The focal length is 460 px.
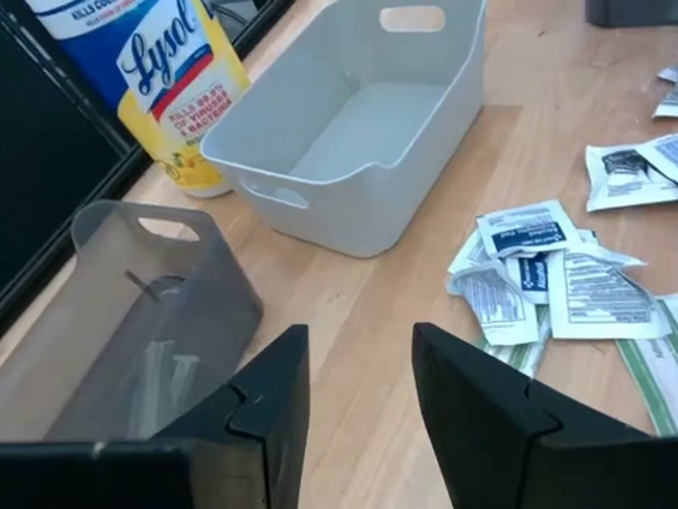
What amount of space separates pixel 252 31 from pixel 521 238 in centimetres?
45.7

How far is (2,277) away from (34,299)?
64.57 inches

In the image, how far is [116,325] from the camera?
1.141 ft

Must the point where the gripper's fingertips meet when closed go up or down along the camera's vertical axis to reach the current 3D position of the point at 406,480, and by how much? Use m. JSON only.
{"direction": "down", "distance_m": 0.088}

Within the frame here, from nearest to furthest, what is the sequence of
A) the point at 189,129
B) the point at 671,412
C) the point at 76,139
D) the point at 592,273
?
the point at 671,412 → the point at 592,273 → the point at 189,129 → the point at 76,139

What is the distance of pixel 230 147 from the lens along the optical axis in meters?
0.335

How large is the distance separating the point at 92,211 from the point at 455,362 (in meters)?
0.306

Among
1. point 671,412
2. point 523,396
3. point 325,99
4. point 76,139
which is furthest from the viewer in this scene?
point 76,139

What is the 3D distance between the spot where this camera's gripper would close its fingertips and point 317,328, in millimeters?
183

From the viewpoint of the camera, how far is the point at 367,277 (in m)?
0.301

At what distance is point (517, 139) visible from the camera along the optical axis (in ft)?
1.088

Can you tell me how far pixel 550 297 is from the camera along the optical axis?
0.810 ft

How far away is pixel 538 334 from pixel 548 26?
0.962 ft

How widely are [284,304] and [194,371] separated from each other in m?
0.078

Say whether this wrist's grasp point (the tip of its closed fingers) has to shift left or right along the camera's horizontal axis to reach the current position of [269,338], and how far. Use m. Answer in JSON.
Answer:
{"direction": "left", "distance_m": 0.050}

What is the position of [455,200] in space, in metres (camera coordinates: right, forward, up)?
(0.079, 0.316, 0.037)

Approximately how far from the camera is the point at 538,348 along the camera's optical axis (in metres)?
0.234

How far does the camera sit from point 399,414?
24.0cm

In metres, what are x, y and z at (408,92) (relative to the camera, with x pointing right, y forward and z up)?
(0.060, 0.400, 0.140)

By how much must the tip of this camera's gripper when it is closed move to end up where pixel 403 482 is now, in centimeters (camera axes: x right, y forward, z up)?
(2.7, 11.0, -9.0)

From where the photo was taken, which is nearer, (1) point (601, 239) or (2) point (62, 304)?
(1) point (601, 239)

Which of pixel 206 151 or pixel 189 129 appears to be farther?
pixel 189 129

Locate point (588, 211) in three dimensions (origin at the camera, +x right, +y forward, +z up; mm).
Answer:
(145, 274, 25)

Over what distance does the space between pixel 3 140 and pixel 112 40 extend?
1.817 metres

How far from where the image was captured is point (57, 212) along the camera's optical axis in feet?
6.152

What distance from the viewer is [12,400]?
11.24 inches

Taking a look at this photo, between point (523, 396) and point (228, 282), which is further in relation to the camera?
point (228, 282)
